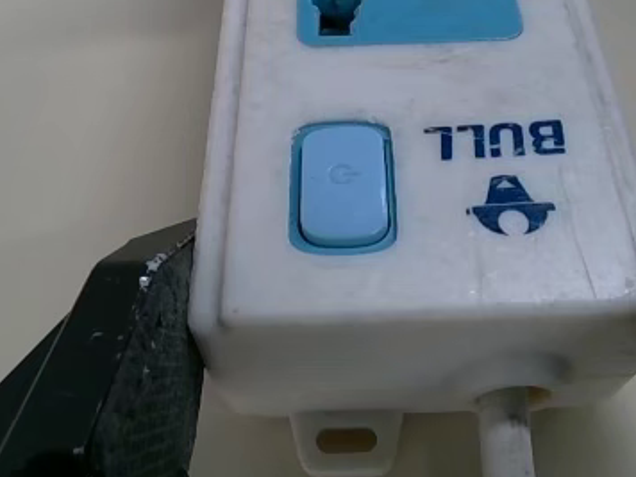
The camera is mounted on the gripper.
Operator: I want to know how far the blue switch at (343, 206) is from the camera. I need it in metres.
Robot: 0.085
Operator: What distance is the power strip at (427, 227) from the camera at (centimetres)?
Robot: 8.3
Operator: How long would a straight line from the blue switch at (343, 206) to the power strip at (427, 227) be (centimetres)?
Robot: 1.0
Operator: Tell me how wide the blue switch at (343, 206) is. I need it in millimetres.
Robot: 12
